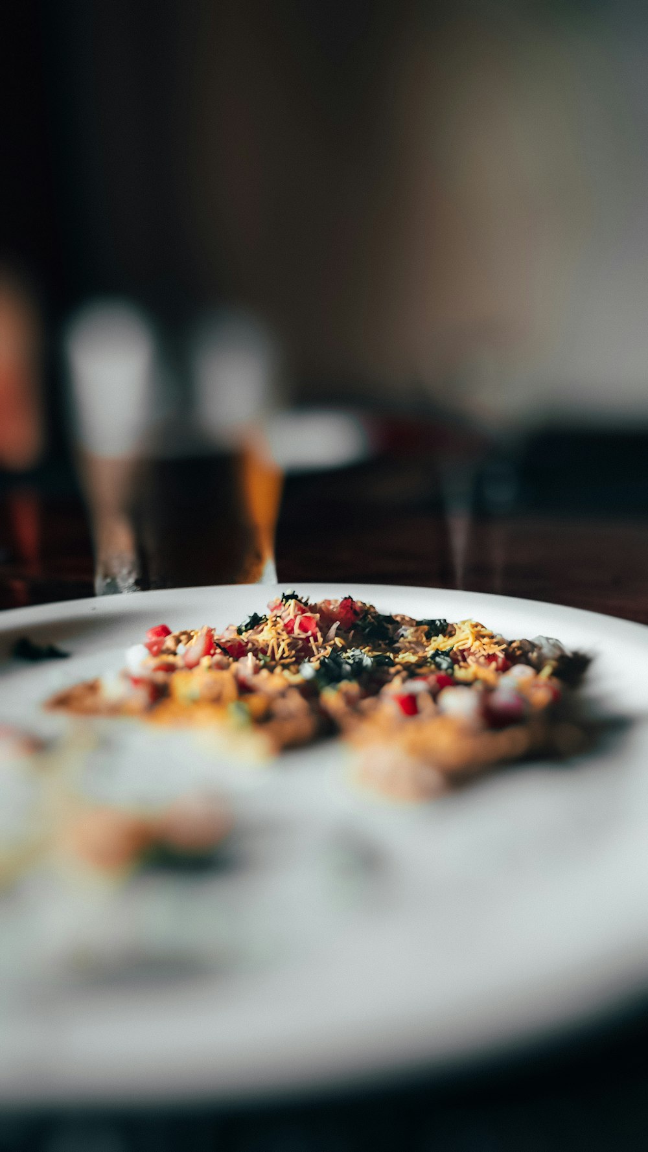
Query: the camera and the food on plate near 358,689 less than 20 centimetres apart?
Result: No.
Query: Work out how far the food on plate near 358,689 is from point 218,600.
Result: 9.3 centimetres.
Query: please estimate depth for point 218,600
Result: 40.2 centimetres.
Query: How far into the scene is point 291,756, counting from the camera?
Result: 29.8 centimetres.
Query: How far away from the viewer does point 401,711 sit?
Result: 30.6 centimetres.
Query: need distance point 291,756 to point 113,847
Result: 6.1 centimetres.
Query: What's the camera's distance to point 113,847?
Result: 25.0 centimetres.
